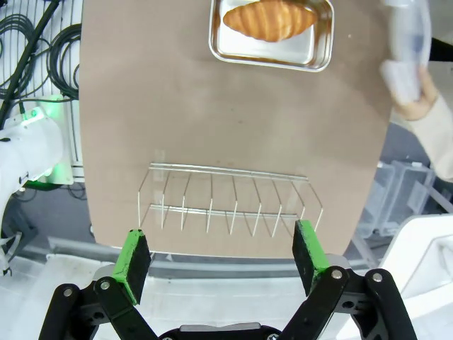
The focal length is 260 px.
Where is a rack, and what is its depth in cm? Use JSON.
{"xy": [252, 200], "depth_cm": 50.1}
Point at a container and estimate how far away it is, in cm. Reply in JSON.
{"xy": [307, 51], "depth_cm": 39.0}
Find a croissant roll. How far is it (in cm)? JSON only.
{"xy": [270, 20], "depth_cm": 33.0}
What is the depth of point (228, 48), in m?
0.38
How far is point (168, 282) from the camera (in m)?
1.68
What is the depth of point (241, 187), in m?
0.49
